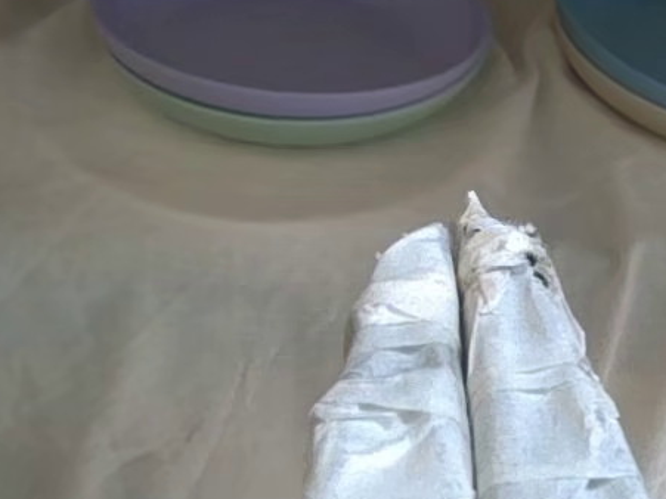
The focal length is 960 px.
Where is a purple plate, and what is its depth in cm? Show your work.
Position in the image: (285, 21)
Opposite edges: (98, 22), (489, 22)
Size in the image = 489 - 98 = 391 px
Real size ≈ 18.6 cm
Distance = focal length × real size / size in the image = 960 × 18.6 / 391 = 45.7 cm
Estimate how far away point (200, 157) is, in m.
0.412
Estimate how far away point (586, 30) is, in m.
0.458
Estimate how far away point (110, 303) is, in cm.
39.9
